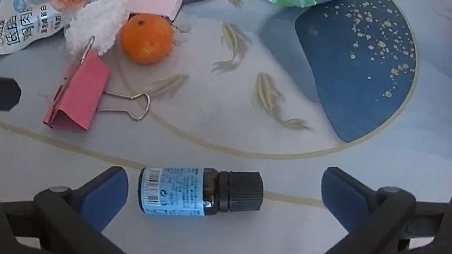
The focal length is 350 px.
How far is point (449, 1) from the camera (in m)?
0.297
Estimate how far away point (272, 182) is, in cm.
18.9
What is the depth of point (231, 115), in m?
0.217
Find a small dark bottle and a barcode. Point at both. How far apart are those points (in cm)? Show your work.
Small dark bottle: pixel (167, 191), depth ≈ 16.1 cm
Barcode: pixel (152, 174), depth ≈ 16.6 cm
Difference across the image ≈ 1.1 cm
Depth difference = 16.6 − 16.1 = 0.5 cm
Total distance = √(difference across the image² + depth difference²) = √(1.1² + 0.5²) = 1.2 cm
